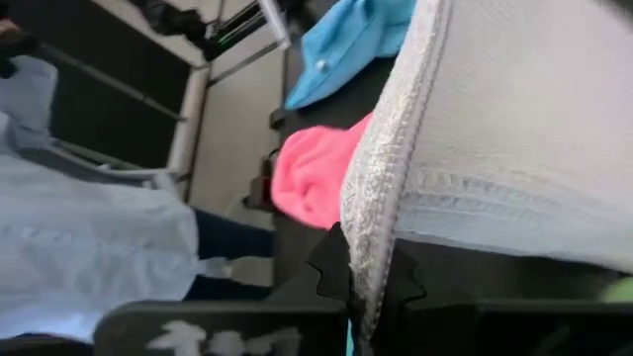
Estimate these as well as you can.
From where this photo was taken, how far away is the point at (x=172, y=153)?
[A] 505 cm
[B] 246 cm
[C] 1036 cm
[B] 246 cm
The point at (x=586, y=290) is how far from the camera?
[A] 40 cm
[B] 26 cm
[B] 26 cm
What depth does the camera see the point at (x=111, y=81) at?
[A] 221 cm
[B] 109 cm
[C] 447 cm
[A] 221 cm
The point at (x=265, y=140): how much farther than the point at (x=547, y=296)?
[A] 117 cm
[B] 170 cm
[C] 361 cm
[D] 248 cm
[B] 170 cm
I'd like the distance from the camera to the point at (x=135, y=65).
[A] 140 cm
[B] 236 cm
[B] 236 cm
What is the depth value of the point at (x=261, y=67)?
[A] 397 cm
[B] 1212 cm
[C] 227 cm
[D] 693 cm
[C] 227 cm
